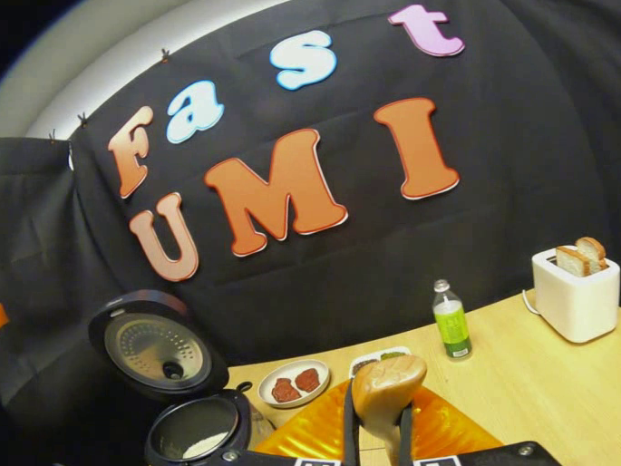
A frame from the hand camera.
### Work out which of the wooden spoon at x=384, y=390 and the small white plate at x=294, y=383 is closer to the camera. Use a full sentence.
Of the wooden spoon at x=384, y=390 and the small white plate at x=294, y=383, the one in front from the camera's view is the wooden spoon.

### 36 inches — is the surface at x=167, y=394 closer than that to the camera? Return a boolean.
true

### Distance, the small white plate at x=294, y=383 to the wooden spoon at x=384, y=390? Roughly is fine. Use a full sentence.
Taking depth into account, the small white plate at x=294, y=383 and the wooden spoon at x=384, y=390 are 28 inches apart.

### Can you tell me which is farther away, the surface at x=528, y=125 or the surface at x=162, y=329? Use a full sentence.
In terms of distance to the camera, between the surface at x=528, y=125 and the surface at x=162, y=329 the larger belongs to the surface at x=528, y=125.

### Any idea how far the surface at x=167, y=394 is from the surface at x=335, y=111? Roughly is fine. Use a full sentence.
The estimated distance from the surface at x=335, y=111 to the surface at x=167, y=394 is 34 inches.

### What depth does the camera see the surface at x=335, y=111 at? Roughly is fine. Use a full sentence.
Looking through the camera, the surface at x=335, y=111 is about 29 inches away.

